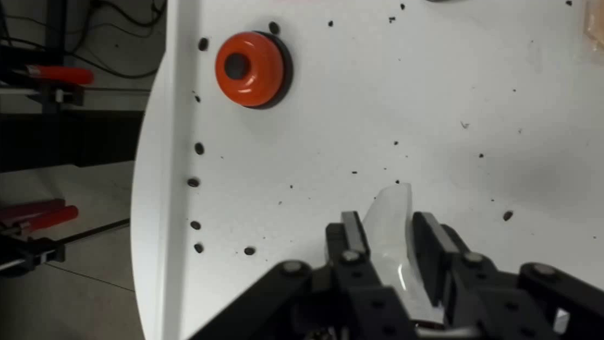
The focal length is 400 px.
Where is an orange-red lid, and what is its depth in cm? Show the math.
Position in the image: (248, 60)
Endpoints: (249, 31), (249, 106)
Apparent size = 106 - 31 = 75 px
True size ≈ 6.4 cm
Depth = focal length · true size / apparent size = 400 · 6.4 / 75 = 34.1 cm
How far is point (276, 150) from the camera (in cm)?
39.5
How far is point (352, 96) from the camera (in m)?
0.359
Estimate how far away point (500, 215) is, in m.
0.335
